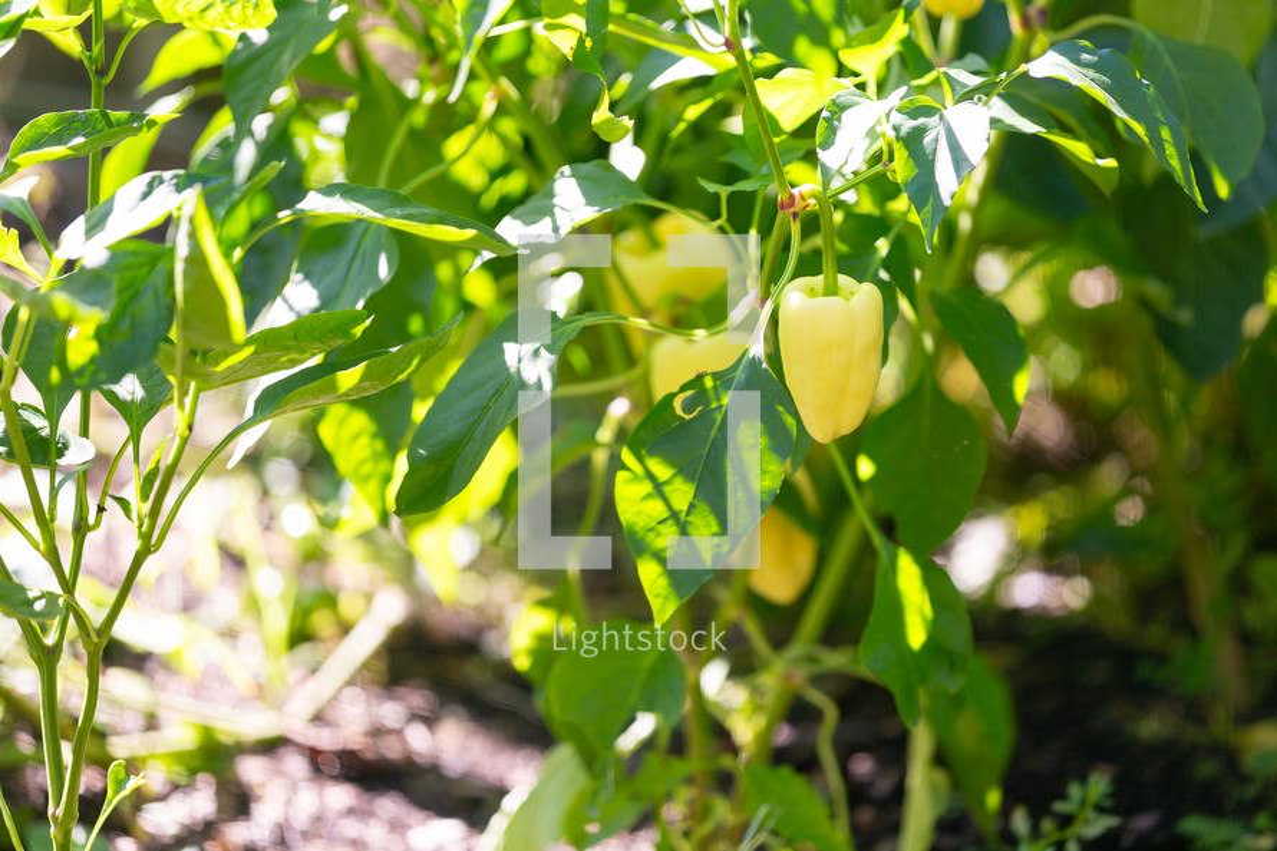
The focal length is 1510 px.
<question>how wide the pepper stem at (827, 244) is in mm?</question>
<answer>That'd be about 6 mm.</answer>
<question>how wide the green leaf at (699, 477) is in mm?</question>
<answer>That'd be about 76 mm.</answer>
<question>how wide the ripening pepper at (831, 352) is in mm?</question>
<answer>That'd be about 50 mm.</answer>
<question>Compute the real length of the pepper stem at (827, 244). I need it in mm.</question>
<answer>Roughly 50 mm at its longest.</answer>
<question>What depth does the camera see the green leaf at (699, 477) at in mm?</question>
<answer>748 mm.</answer>
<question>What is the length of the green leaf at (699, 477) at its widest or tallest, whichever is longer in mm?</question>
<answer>around 140 mm</answer>
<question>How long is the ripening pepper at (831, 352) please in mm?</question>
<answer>I make the ripening pepper at (831, 352) about 82 mm.</answer>
